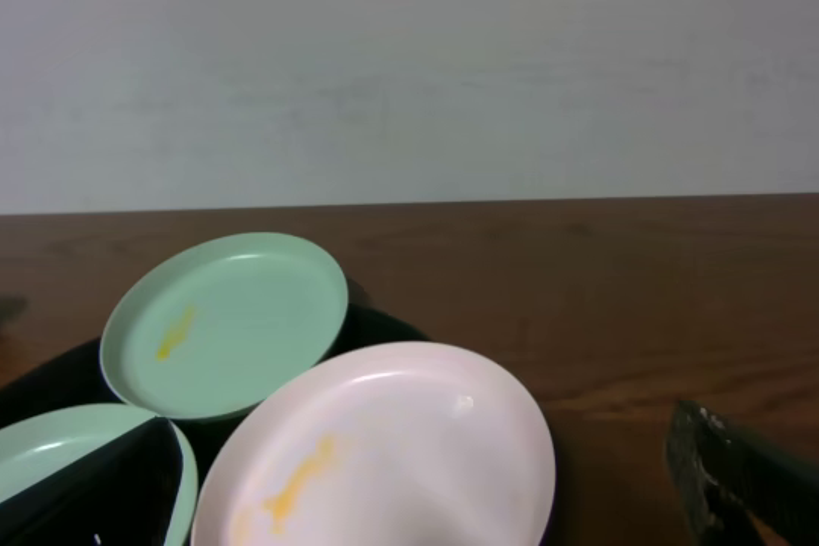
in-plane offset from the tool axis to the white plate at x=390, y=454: Left: 11 mm, then down: 135 mm.
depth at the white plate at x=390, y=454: 274 mm.
